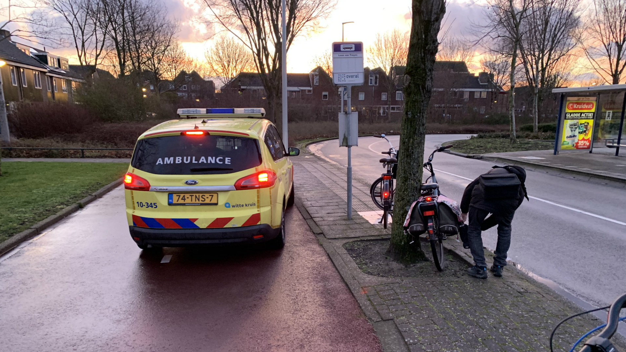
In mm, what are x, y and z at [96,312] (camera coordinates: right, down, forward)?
(-2084, 1313, 3655)

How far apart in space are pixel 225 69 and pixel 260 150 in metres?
42.7

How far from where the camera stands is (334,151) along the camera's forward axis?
20.4 m

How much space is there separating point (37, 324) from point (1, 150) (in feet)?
50.5

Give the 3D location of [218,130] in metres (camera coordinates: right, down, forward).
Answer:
(-1.12, -0.55, 4.53)

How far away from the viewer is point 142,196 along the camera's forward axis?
4410 mm

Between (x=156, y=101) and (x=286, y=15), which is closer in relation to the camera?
(x=286, y=15)

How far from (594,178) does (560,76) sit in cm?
3701

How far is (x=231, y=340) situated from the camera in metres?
3.16

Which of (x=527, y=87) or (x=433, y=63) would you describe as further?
(x=527, y=87)

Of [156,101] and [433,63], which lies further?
[156,101]

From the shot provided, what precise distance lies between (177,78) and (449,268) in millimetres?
43343

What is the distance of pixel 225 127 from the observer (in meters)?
4.67

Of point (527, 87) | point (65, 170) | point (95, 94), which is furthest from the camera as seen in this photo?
point (527, 87)

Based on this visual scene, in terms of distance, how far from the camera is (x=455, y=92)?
54271mm

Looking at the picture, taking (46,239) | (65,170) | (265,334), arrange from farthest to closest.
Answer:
1. (65,170)
2. (46,239)
3. (265,334)

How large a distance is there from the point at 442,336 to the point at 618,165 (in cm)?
1348

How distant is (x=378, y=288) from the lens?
12.9 feet

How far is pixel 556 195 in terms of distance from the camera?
29.5 ft

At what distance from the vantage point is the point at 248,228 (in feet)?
14.5

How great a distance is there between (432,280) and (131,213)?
3.53 meters

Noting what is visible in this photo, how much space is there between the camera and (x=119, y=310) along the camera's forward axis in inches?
145

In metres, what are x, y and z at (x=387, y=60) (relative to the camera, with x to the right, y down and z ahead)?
(9.47, -14.65, 48.07)
